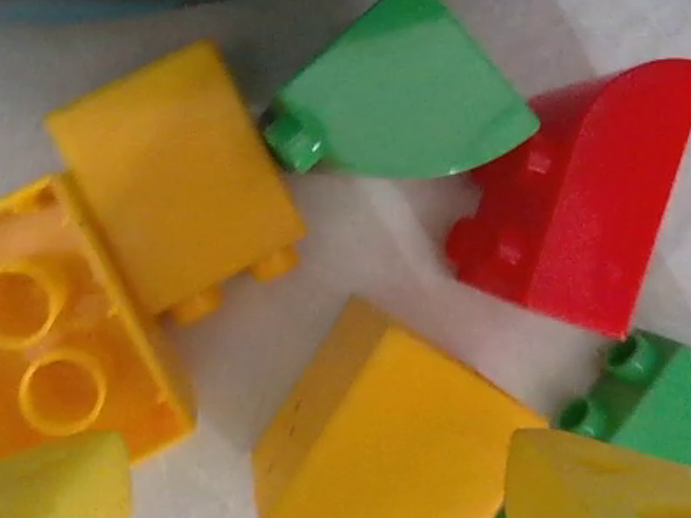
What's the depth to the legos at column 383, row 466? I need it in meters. 0.110 meters
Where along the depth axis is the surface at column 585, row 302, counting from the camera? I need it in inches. 4.4 inches
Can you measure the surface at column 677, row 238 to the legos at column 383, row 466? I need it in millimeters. 85 millimeters
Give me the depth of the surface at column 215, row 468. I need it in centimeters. 13.7 centimeters
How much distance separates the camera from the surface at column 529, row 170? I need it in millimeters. 115 millimeters
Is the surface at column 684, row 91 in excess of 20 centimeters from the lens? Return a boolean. false
